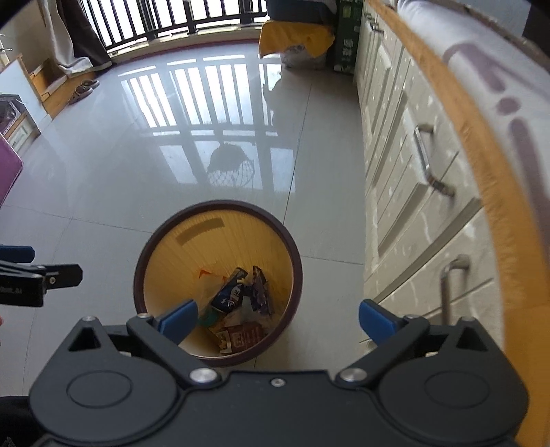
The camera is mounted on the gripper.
(1) What depth would a depth sensor at the camera report for the point at (369,174), in millimetres? No need to be exact.
Solution: 592 mm
(2) I'd like to know the distance between the point at (222,216) and the point at (398,268). (in millimetres) No need to be exact.
Solution: 283 mm
(3) From this vantage point, how far off is the point at (154,56), in millimetres? No need to be exact.
Solution: 1473 mm
(4) Check whether the point at (398,268) lies at a greater depth than the point at (222,216). True or false?
Solution: false
(5) How far off is the point at (339,235) from whoever took this picture, in millimetres? No need to be exact.
Solution: 656 mm
